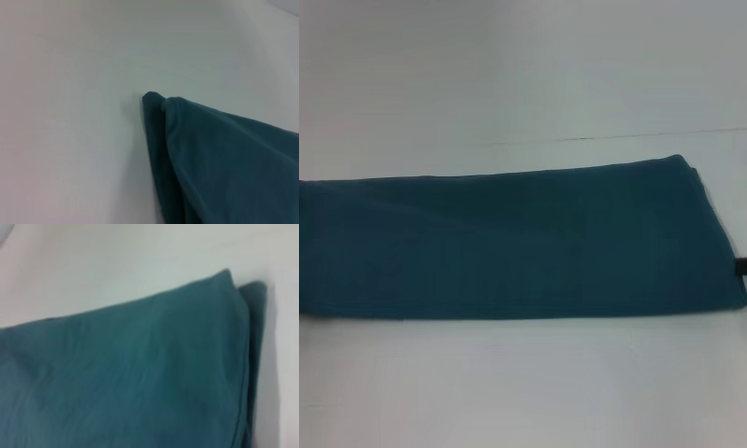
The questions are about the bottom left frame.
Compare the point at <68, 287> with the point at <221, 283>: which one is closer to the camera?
The point at <221, 283>.

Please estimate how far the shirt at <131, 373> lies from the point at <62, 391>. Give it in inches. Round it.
4 inches.

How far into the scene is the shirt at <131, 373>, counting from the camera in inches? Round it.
13 inches.

